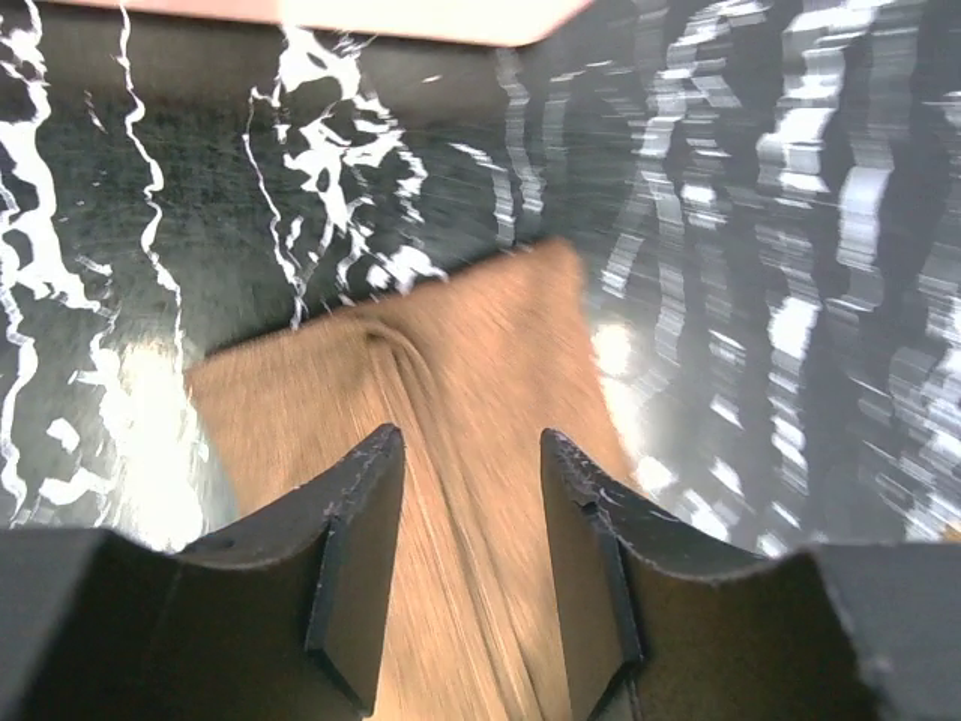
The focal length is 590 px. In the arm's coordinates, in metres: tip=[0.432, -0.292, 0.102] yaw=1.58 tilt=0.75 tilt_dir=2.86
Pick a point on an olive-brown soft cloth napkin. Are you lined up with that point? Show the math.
Olive-brown soft cloth napkin: at (475, 361)
Spot straight below the gripper: (416, 376)
Error right in the picture: about 0.025 m
Error up in the picture: about 0.006 m
Picture right, in the arm's axes = (cos(yaw), sin(yaw)) = (cos(1.58), sin(1.58)) = (-0.009, 1.000)
Picture up, in the arm's axes = (-sin(yaw), cos(yaw)) = (-1.000, -0.009)
Move = error right * picture right + error up * picture up = 0.025 * (-0.009, 1.000) + 0.006 * (-1.000, -0.009) = (-0.006, 0.025) m
Goal = tip + move = (0.432, -0.292) + (-0.006, 0.025) = (0.426, -0.267) m
Distance to move = sqrt((-0.006)^2 + 0.025^2) = 0.026 m
Lined up (within 0.02 m)? 0.026 >= 0.02, so no
